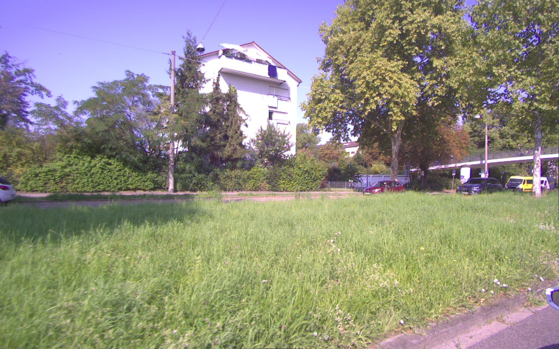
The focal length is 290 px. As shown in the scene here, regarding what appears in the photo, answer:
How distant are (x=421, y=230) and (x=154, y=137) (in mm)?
20540

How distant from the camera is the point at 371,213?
7430 millimetres

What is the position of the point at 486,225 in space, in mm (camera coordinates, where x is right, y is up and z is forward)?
(3802, -866, 5317)

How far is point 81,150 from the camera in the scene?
20853mm

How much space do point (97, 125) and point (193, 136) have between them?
6.40m

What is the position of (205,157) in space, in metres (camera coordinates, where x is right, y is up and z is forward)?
(-6.77, 1.67, 25.52)

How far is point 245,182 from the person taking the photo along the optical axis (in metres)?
27.2

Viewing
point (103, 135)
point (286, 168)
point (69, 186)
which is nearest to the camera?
point (69, 186)

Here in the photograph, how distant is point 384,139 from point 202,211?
31.5m

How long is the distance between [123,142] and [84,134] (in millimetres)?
2642

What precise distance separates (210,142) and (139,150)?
559 centimetres

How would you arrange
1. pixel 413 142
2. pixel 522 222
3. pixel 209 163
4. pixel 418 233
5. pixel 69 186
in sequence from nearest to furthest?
pixel 418 233, pixel 522 222, pixel 69 186, pixel 209 163, pixel 413 142

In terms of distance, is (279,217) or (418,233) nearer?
(418,233)

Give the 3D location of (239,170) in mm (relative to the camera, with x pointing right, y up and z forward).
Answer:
(-3966, 513, 26739)

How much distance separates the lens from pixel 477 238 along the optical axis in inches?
185

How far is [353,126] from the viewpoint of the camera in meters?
34.0

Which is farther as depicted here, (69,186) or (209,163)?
(209,163)

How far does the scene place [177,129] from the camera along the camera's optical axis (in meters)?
21.8

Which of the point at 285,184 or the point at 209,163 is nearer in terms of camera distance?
the point at 209,163

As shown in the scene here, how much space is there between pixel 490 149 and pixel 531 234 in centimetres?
6327

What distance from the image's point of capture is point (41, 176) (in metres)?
19.5

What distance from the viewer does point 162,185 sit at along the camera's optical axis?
23.6m

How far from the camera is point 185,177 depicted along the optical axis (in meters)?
24.3
